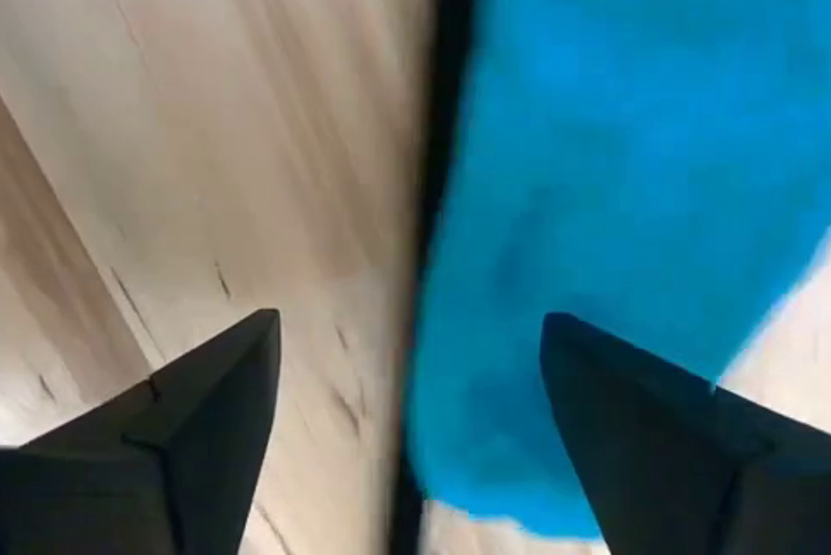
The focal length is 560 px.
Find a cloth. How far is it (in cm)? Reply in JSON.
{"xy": [680, 114], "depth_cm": 10.0}
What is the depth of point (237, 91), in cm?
10.5
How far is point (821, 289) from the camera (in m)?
0.119
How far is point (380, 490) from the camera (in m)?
0.132
